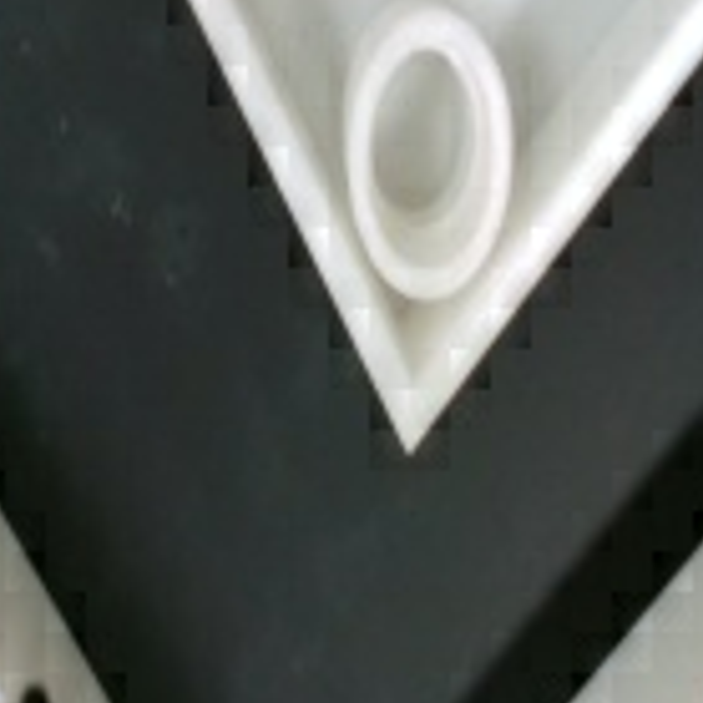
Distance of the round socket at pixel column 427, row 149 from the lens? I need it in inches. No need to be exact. It's 7 inches away.
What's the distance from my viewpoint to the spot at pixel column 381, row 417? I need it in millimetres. Close to 197 millimetres.
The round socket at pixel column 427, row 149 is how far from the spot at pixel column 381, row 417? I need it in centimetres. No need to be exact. Close to 4 centimetres.
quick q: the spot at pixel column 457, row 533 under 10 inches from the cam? yes
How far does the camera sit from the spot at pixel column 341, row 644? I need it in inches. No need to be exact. Roughly 8 inches from the viewpoint.
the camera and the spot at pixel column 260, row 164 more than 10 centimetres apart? yes
